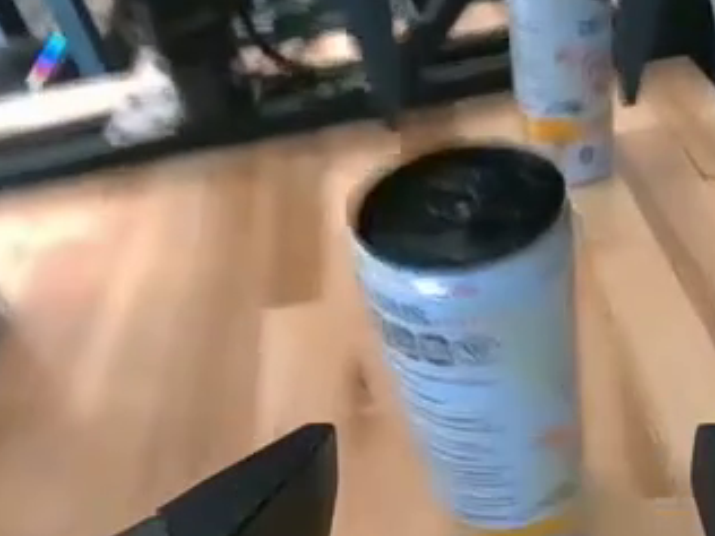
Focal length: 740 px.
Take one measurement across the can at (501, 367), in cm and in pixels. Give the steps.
Real size ≈ 4.7 cm
Endpoints: (395, 375), (574, 363)
Size in the image = √((574 - 395)² + (375 - 363)²) = 179 px
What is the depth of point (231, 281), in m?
0.43
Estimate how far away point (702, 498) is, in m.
0.10
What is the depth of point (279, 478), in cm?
8.4
